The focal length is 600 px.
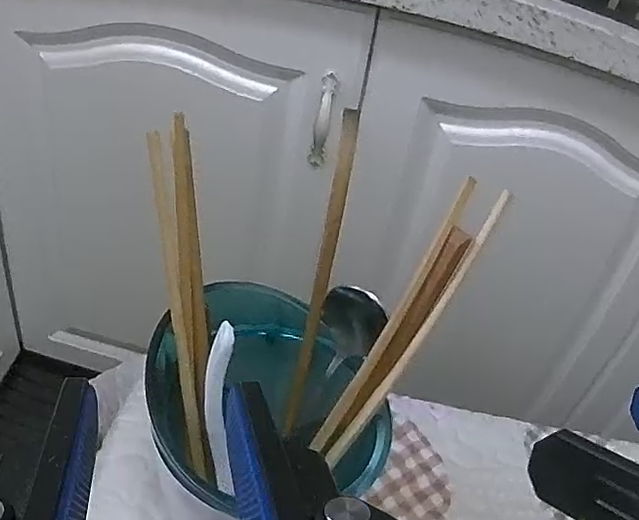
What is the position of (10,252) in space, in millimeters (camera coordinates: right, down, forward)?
(-452, -11, 803)

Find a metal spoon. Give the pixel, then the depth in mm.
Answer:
(353,319), 305 mm

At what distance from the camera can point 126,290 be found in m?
0.821

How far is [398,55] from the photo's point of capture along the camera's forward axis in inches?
22.78

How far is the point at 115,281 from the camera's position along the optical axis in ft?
2.670

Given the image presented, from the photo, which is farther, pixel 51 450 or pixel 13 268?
pixel 13 268

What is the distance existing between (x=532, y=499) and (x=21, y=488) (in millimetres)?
415

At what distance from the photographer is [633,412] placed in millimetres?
178

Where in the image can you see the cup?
(265, 402)

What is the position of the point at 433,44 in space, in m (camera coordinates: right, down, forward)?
(0.121, -0.209, 0.567)

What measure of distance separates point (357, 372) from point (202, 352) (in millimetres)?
77

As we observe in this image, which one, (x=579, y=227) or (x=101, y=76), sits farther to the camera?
(x=579, y=227)

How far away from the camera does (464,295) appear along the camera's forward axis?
75.7cm

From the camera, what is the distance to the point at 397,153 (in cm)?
64.8

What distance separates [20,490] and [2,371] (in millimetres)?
941

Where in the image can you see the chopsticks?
(182,245)

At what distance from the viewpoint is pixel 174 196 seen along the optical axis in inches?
10.61

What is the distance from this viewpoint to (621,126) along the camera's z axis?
1.940 feet

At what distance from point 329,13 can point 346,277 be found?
0.330 metres

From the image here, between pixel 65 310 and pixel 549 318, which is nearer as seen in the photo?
pixel 549 318
